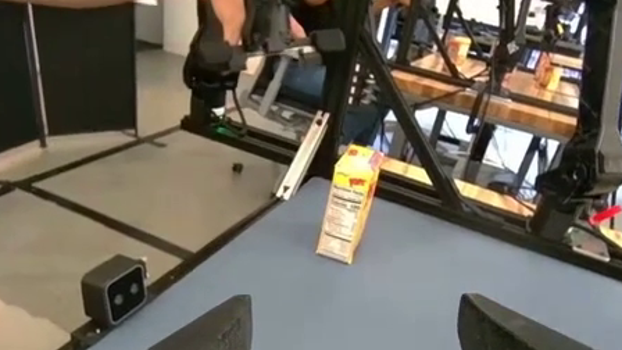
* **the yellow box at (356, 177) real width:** 0.05 m
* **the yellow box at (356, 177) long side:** 0.13 m
